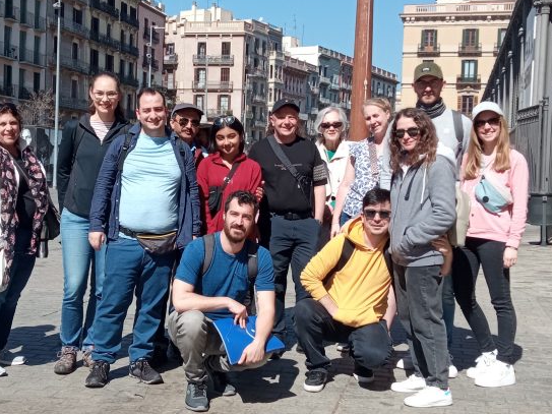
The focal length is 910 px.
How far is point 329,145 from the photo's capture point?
24.8ft

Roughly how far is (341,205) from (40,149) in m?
22.3

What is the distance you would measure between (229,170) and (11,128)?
146 centimetres

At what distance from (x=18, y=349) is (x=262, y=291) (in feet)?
6.87

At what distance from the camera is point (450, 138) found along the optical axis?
246 inches

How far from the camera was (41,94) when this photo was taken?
198 feet

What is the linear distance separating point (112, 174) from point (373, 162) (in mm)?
1903

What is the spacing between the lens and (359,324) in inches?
224

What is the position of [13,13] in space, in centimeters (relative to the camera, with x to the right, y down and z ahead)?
(-1696, -1250, 5774)

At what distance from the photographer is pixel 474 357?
6859mm

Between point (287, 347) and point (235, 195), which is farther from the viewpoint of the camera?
point (287, 347)

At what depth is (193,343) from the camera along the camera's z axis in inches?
202

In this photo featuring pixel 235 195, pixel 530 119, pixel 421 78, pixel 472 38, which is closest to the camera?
pixel 235 195

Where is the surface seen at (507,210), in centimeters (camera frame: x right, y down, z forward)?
(150, 2, 598)

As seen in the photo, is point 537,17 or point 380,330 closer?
point 380,330

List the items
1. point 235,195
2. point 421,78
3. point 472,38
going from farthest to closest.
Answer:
1. point 472,38
2. point 421,78
3. point 235,195

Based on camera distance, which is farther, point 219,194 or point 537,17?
point 537,17

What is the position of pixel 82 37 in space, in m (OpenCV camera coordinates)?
(-14.57, -12.82, 67.69)

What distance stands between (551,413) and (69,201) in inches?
127

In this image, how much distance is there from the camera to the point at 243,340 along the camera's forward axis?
5235 mm

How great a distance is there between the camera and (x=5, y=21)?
57136mm

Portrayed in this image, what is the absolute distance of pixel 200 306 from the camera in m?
5.24

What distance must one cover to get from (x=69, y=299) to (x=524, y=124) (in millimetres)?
17344
